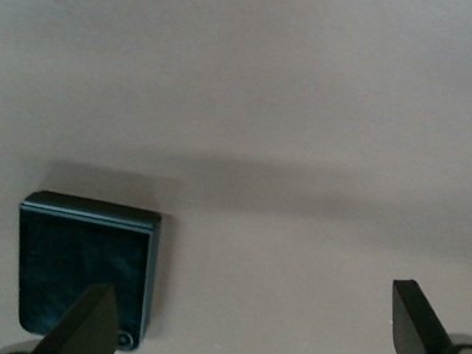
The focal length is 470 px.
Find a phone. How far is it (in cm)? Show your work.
Location: (87, 264)
Endpoints: (19, 259), (152, 282)
Size in the image = √((152 − 19)² + (282 − 259)²) = 135 px
Actual size ≈ 7.2 cm
Distance from the camera = focal length × actual size ÷ size in the image = 470 × 7.2 ÷ 135 = 25.1 cm
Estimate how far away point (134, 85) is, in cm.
23.8
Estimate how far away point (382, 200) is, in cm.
24.7
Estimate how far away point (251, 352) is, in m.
0.277
